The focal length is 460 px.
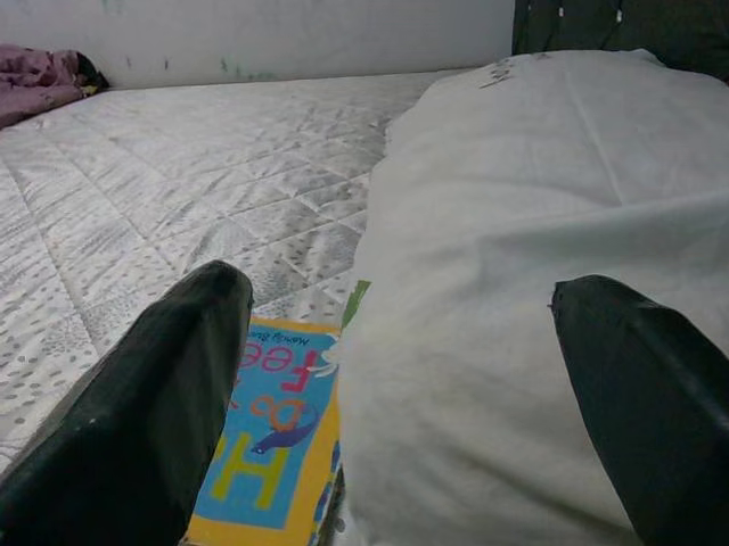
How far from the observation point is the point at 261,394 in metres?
0.34

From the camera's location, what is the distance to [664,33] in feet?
1.64

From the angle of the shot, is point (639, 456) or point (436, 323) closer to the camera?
point (639, 456)

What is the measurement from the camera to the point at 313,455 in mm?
290

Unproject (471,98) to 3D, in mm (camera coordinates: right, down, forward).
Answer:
(92, -146, 399)

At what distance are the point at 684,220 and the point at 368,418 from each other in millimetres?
160

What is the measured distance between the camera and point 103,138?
986 mm

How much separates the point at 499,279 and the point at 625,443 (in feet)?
0.44

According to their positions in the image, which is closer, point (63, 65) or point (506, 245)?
point (506, 245)

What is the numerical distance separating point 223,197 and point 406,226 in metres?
0.43

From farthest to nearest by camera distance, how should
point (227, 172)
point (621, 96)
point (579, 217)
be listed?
point (227, 172)
point (621, 96)
point (579, 217)

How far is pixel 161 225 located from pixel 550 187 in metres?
0.50

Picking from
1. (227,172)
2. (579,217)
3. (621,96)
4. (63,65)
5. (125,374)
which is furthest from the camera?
(63,65)

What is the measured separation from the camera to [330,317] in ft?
1.35

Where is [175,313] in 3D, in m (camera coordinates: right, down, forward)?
(-0.029, 0.007, 0.072)

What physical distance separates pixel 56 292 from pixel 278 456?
327mm

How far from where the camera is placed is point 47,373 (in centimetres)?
37.0

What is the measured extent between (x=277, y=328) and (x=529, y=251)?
249 millimetres

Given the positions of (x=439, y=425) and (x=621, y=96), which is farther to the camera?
(x=621, y=96)

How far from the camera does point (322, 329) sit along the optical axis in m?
0.40

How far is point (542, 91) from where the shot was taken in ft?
1.11

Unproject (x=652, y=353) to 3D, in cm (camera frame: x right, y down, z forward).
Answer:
(4.3, 1.3, 7.0)

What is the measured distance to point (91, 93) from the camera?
1416mm
